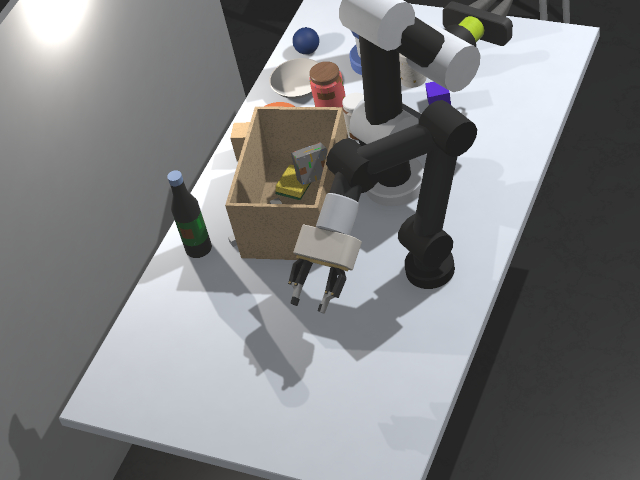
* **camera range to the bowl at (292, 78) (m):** 3.54
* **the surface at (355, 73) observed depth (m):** 3.52
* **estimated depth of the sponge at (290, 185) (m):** 3.23
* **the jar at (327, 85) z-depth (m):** 3.33
